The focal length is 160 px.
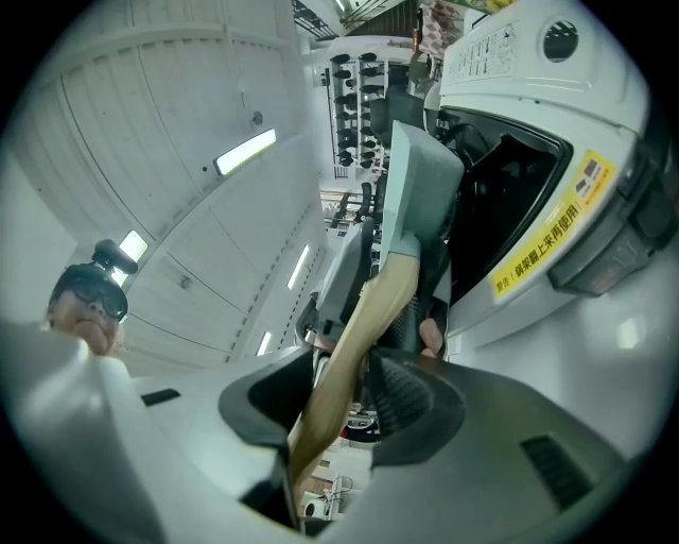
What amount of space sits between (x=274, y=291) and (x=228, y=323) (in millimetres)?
1049

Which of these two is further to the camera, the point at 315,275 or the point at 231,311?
the point at 315,275

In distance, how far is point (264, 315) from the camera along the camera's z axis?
9.394 feet

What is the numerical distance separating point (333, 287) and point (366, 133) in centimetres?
289.0

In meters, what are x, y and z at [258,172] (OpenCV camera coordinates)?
(-1.237, -1.495, 2.098)

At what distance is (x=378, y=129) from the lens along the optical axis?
112.0cm

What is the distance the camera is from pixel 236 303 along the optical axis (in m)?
2.214

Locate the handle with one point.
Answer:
(350, 362)

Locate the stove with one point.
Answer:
[552,160]

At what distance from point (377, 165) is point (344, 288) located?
315.6cm

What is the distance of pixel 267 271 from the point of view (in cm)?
292.6

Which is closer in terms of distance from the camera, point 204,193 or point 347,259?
point 347,259

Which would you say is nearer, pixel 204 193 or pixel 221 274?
pixel 204 193

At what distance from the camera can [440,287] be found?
10.0 centimetres

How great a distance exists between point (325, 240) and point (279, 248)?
55.92 inches

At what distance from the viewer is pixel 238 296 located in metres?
2.248

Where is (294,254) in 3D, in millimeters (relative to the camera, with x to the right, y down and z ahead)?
(-994, -349, 3504)

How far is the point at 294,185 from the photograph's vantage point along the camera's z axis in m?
3.162

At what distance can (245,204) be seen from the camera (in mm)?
2041
